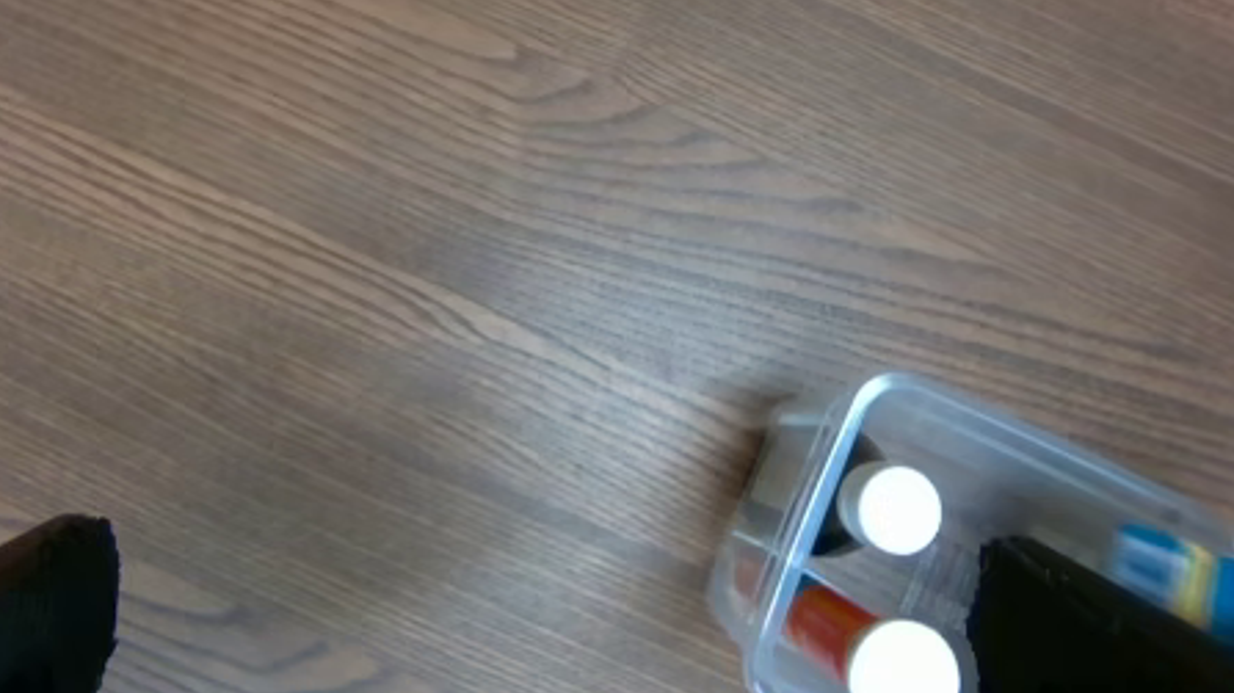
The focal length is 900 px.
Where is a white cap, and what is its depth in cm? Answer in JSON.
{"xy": [904, 675], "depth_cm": 27.4}
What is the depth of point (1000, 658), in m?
0.09
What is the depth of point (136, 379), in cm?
39.5
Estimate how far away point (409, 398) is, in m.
0.41
